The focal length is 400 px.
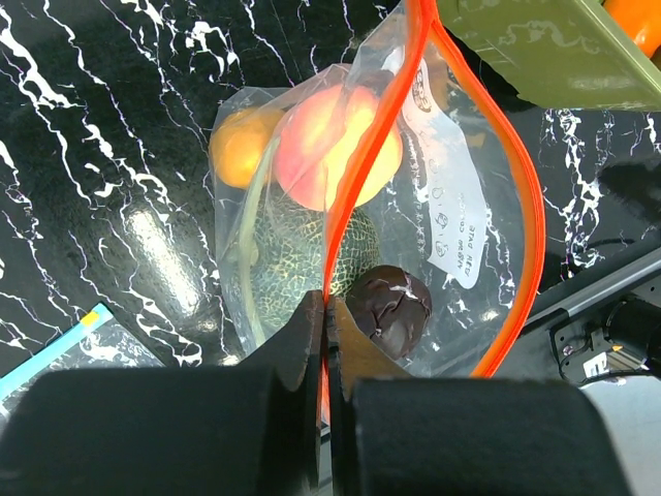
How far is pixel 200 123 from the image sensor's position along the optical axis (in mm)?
341

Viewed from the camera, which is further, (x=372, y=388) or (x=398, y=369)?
(x=398, y=369)

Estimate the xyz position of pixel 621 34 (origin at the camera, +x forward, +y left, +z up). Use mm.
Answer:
(227, -165, 124)

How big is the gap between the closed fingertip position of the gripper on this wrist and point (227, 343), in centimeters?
28.0

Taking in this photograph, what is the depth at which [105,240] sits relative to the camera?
347mm

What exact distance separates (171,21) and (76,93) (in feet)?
0.308

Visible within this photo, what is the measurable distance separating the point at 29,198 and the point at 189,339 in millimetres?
180

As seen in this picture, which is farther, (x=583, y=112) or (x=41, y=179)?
(x=583, y=112)

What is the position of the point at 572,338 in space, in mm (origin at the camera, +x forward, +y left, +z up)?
(505, -305, -110)

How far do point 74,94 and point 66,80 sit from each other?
0.037ft

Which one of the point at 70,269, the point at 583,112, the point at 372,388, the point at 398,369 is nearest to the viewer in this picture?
the point at 372,388

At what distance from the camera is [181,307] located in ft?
1.243

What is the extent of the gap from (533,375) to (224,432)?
56.7 centimetres

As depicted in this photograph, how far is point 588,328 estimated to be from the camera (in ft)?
1.663

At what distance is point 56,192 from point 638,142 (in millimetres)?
600

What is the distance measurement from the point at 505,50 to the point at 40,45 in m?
0.357

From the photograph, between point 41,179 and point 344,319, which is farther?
point 41,179

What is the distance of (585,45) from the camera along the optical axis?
249 millimetres

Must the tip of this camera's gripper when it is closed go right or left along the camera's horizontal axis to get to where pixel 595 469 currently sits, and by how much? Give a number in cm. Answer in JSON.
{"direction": "right", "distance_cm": 2.2}

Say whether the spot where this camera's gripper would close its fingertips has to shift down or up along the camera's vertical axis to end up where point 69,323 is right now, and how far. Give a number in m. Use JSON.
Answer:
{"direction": "down", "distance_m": 0.045}

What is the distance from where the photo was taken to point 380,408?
0.110 feet

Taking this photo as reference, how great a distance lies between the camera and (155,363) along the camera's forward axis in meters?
0.384

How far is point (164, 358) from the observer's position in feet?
1.274

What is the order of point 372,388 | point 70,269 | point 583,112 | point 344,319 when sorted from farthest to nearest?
point 583,112 > point 70,269 > point 344,319 > point 372,388

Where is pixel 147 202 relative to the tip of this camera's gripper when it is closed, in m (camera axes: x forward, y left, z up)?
(0.198, 0.158, 0.062)

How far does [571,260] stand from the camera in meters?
0.481

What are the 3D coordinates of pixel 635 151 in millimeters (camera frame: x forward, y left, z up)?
(461, -352, 116)
